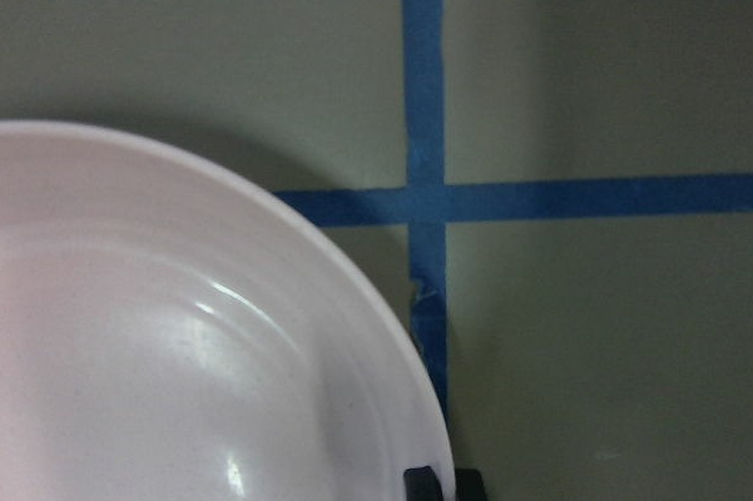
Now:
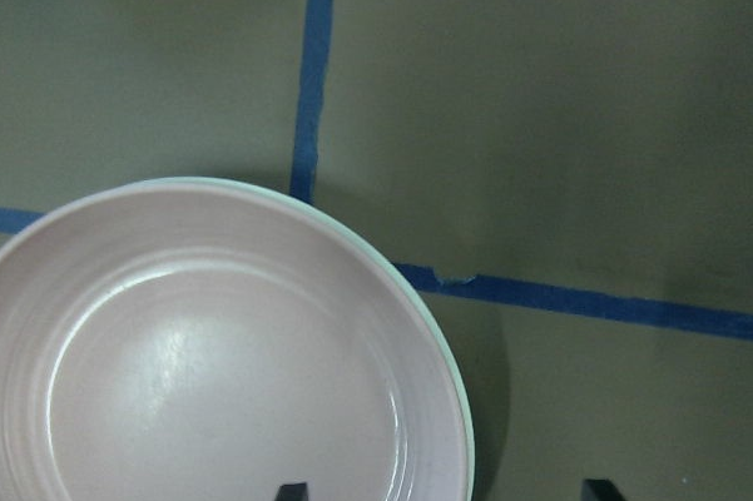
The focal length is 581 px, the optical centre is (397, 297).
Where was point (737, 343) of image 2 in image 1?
out of view
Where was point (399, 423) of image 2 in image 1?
out of view
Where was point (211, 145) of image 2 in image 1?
out of view
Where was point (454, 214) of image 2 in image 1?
out of view
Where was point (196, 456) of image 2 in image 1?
out of view
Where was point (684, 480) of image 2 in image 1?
out of view
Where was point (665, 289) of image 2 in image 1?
out of view
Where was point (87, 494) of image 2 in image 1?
out of view
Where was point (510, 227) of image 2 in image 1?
out of view
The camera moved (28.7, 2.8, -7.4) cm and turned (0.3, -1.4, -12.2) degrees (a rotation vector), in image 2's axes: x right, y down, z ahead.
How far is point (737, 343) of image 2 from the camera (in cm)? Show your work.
In image 1: out of view, so can't triangulate
Estimated depth ≈ 22.0 cm
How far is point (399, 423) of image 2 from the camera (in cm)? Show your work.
In image 1: out of view, so can't triangulate
Estimated depth ≈ 22.9 cm
